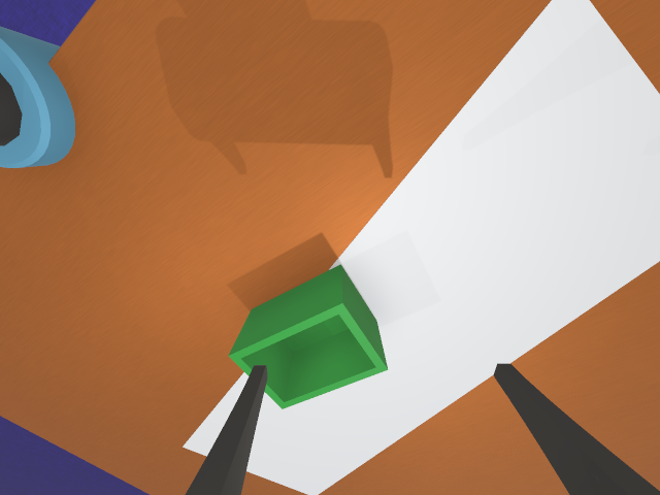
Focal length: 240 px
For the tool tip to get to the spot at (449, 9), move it 2.0 inches to the right, 6.8 inches up and 4.4 inches forward.
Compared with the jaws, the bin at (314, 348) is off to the left.
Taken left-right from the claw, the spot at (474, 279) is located 4.5 inches to the right.
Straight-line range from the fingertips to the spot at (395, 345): 6.8 inches.
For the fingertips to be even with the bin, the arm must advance 4.7 inches.
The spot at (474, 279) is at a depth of 8.9 inches.
